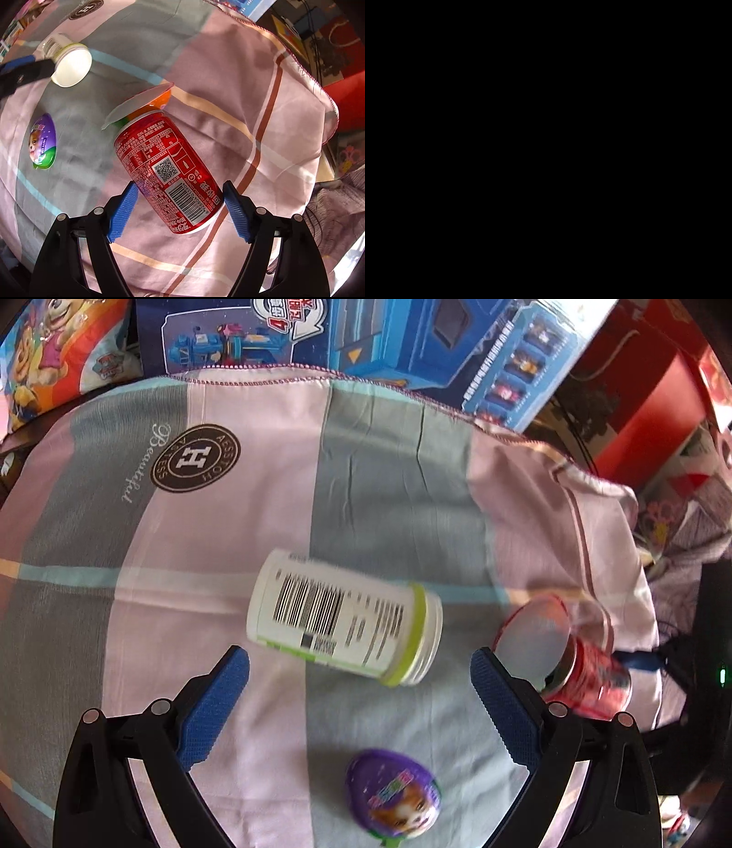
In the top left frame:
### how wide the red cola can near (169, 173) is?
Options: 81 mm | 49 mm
49 mm

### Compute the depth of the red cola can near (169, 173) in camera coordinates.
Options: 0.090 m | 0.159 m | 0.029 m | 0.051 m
0.090 m

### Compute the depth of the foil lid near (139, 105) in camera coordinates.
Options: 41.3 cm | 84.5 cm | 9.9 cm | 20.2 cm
9.9 cm

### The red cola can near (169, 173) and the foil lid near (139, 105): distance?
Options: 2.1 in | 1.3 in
2.1 in

